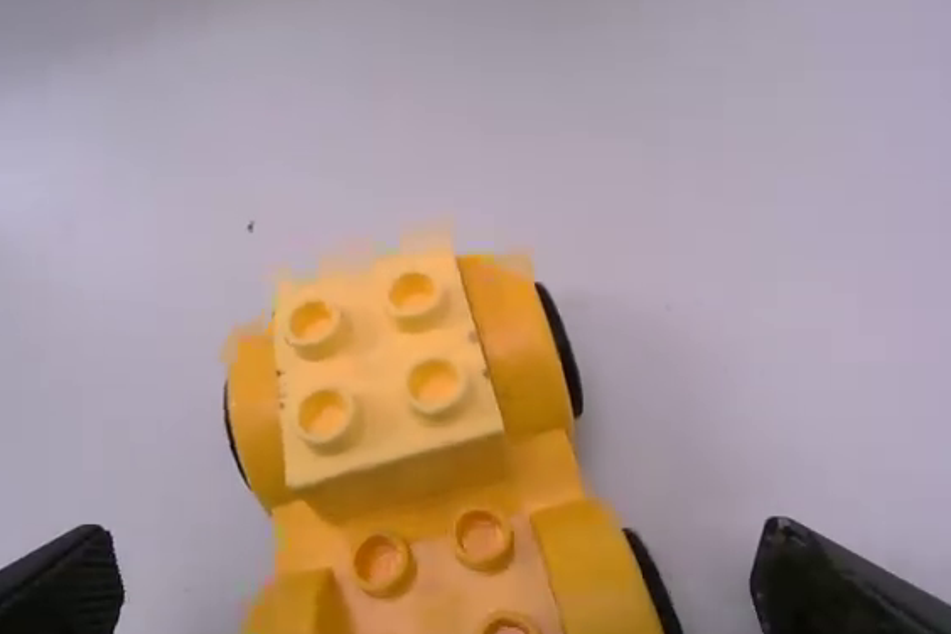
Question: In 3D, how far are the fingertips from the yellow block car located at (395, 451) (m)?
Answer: 0.017 m.

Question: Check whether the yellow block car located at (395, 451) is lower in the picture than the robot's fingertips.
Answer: No.

